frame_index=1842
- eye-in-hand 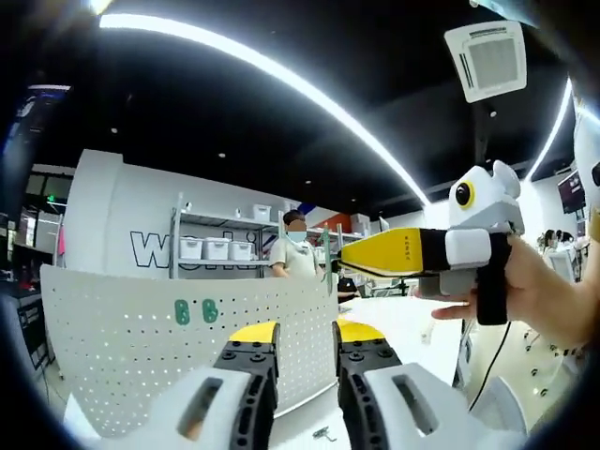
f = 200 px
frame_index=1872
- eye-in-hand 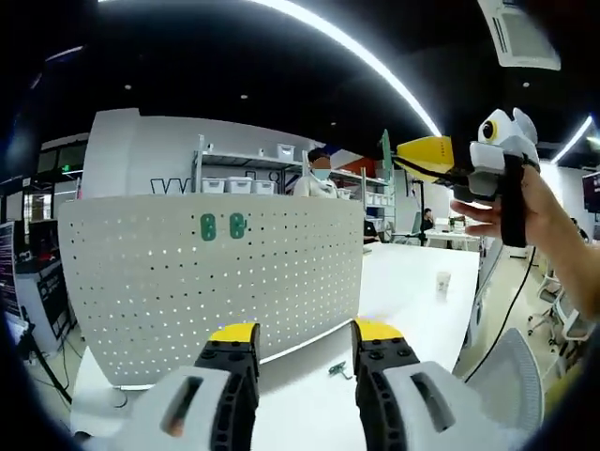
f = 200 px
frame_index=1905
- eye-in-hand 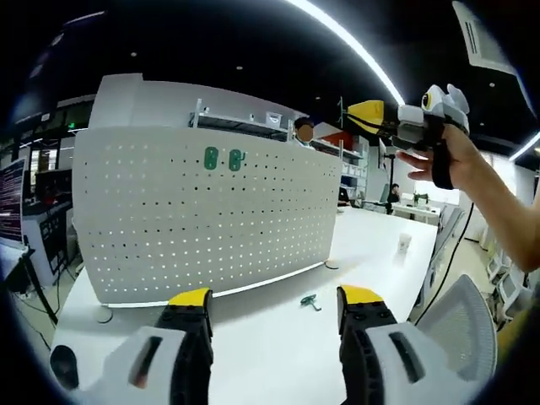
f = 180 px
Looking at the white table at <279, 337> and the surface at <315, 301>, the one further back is the surface at <315, 301>.
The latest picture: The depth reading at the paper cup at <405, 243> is 0.66m.
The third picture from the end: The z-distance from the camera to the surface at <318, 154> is 2.80m.
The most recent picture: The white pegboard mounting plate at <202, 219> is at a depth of 0.33m.
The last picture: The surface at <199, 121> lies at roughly 2.14m from the camera.
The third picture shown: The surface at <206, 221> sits 0.34m from the camera.
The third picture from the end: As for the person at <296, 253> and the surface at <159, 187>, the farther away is the surface at <159, 187>.
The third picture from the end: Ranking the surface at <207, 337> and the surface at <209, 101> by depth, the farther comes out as the surface at <209, 101>.
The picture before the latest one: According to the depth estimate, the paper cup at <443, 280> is 0.67m from the camera.
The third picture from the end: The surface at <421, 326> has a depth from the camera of 0.67m.
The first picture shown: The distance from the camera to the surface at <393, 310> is 1.34m.
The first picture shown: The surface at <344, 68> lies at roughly 1.40m from the camera.
